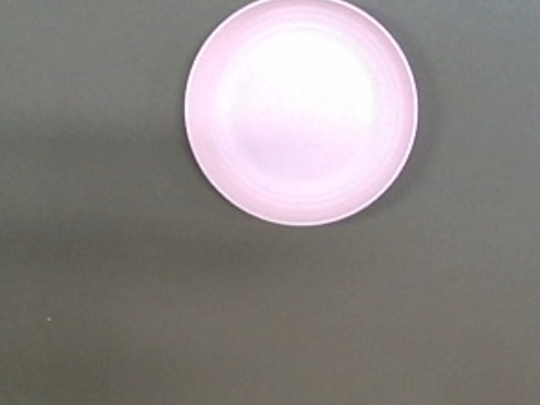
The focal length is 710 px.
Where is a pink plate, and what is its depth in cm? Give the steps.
Location: (301, 92)
Edges: (185, 109), (416, 109)
Apparent size = 416 − 185 = 231 px
Real size ≈ 19.4 cm
Distance = focal length × real size ÷ apparent size = 710 × 19.4 ÷ 231 = 59.6 cm
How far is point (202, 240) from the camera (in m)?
0.646
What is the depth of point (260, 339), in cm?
66.7
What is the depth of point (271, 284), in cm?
65.4
